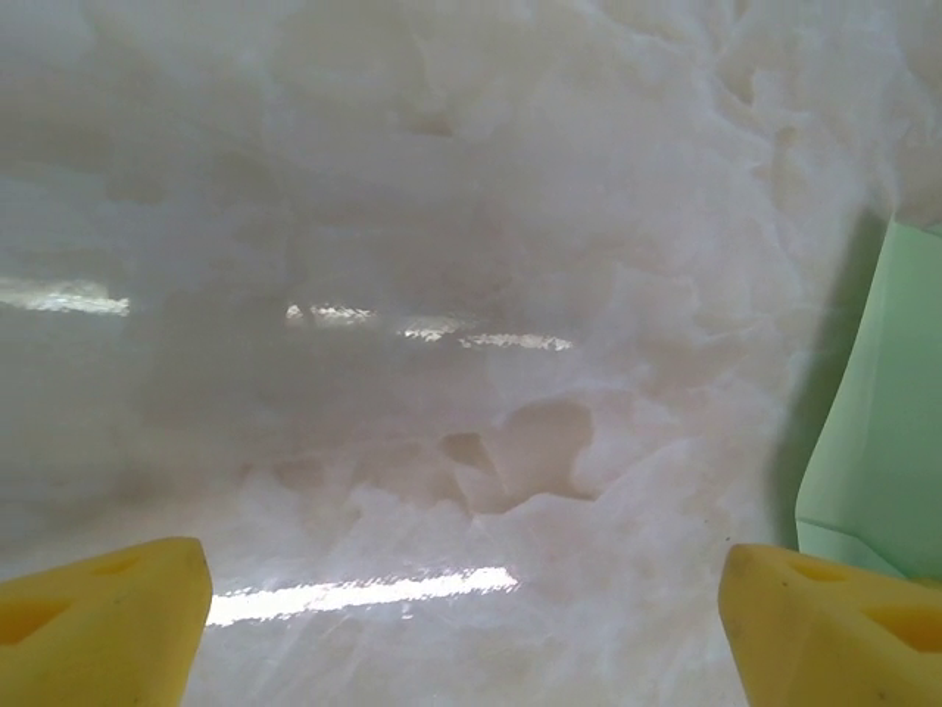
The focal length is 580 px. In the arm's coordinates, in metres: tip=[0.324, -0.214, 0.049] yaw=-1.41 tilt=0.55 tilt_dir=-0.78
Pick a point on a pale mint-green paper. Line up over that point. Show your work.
Pale mint-green paper: at (869, 511)
Going straight down, the gripper lands at: (393, 494)
Error right in the picture ≈ 0.161 m
Error up in the picture ≈ -0.028 m
Picture right, in the arm's axes = (cos(yaw), sin(yaw)) = (cos(-1.41), sin(-1.41)) = (0.160, -0.987)
Picture up, in the arm's axes = (-sin(yaw), cos(yaw)) = (0.987, 0.160)
Move = error right × picture right + error up × picture up = 0.161 × (0.160, -0.987) + (-0.028) × (0.987, 0.160) = (-0.002, -0.163) m
Target = tip + move = (0.324, -0.214) + (-0.002, -0.163) = (0.322, -0.377) m
Distance to move = √((-0.002)² + (-0.163)²) = 0.163 m
Lined up to begin with (within 0.02 m)? 0.163 ≥ 0.02, so no
